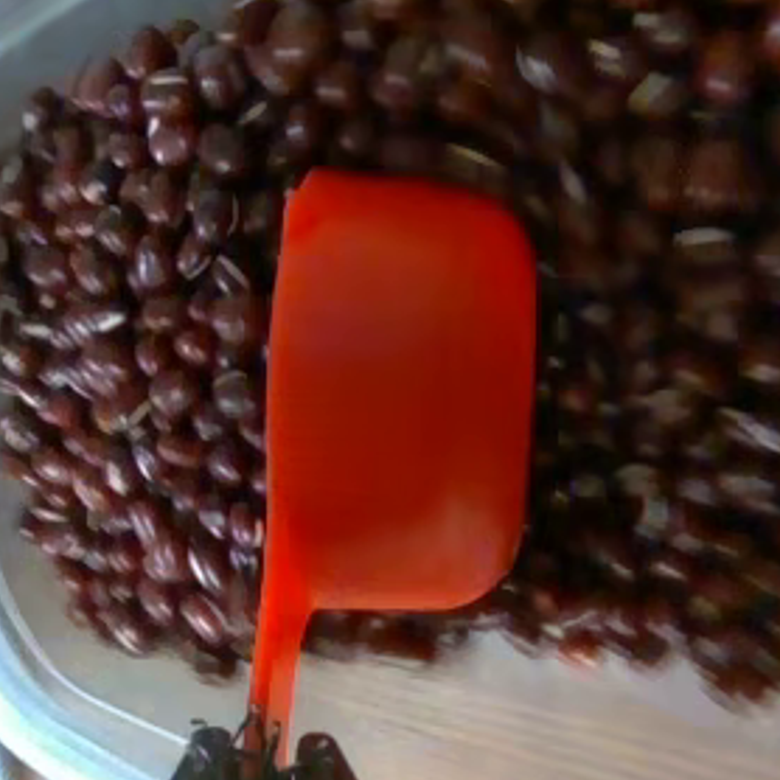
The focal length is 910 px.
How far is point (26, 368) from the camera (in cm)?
15.1
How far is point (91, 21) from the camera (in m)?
0.119
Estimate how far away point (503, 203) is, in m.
0.101
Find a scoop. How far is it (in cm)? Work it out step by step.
Pixel: (405, 310)
Opposite edges: (268, 461), (525, 477)
Size in pixels = √((525 − 268)² + (477 − 461)²) = 257 px
Physical size ≈ 2.8 cm
Depth = focal length × physical size / size in pixels = 910 × 2.8 / 257 = 9.9 cm
